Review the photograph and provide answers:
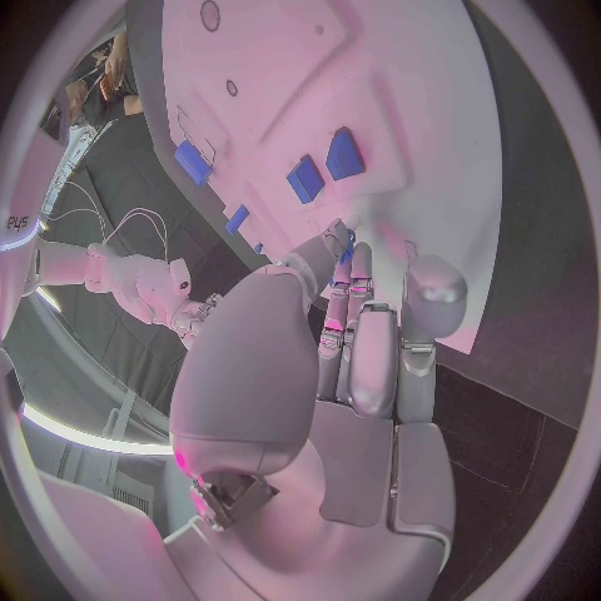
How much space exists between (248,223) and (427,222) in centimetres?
25.1

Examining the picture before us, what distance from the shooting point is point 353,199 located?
116 mm

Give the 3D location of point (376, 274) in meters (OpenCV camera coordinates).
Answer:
(0.073, -0.022, 0.162)

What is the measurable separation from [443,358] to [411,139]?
22.8 centimetres

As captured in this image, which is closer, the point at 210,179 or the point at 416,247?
the point at 416,247

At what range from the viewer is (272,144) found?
0.391ft

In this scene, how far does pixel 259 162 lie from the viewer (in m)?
0.15

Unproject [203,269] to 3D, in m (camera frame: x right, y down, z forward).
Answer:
(-0.753, -0.196, 1.141)

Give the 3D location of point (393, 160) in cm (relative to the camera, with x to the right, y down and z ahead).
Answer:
(4.7, -6.0, 7.1)

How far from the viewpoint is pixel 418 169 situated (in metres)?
0.07

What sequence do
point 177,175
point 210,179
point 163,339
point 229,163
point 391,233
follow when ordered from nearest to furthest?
point 391,233
point 229,163
point 210,179
point 177,175
point 163,339

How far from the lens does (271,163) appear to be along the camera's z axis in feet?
0.45

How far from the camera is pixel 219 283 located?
4.064 ft

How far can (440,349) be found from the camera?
17.6cm

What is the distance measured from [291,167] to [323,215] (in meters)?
0.05

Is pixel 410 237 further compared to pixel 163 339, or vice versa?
pixel 163 339

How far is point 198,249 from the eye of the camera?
1.09m

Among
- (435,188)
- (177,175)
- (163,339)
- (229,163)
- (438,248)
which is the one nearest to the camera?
(435,188)

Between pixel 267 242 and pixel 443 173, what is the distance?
25.3 centimetres

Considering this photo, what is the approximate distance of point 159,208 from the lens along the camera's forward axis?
0.88m

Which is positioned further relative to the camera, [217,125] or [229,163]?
[229,163]

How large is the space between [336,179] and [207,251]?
4.288 feet

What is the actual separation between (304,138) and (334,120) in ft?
0.09
